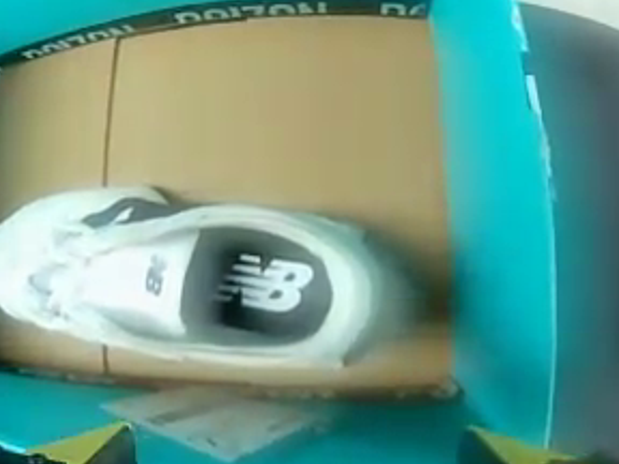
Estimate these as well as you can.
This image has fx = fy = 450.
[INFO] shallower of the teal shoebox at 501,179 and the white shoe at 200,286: teal shoebox
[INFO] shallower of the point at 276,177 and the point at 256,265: point at 256,265
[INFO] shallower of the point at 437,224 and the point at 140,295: point at 140,295
